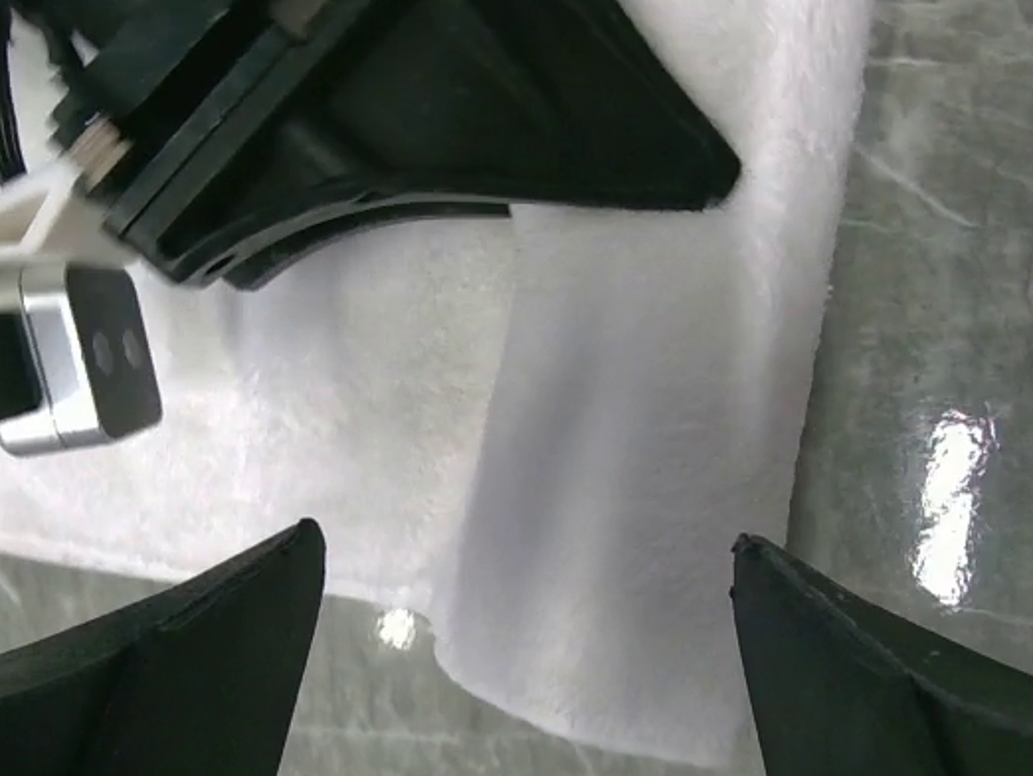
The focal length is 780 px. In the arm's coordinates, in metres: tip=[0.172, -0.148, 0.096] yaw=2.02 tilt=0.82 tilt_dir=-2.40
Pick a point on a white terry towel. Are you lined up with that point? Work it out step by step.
White terry towel: pixel (531, 420)
Going straight down, the gripper lands at: (616, 492)
Gap right in the picture ≈ -0.026 m
Gap up in the picture ≈ 0.019 m
Picture right, in the arm's axes = (cos(yaw), sin(yaw)) = (cos(2.02), sin(2.02)) = (-0.434, 0.901)
Picture up, in the arm's axes = (-sin(yaw), cos(yaw)) = (-0.901, -0.434)
Move = gap right × picture right + gap up × picture up = -0.026 × (-0.434, 0.901) + 0.019 × (-0.901, -0.434) = (-0.006, -0.032) m
Target = tip + move = (0.172, -0.148) + (-0.006, -0.032) = (0.166, -0.180) m
Distance to move = √((-0.006)² + (-0.032)²) = 0.033 m
Lined up (within 0.02 m)? 0.033 ≥ 0.02, so no
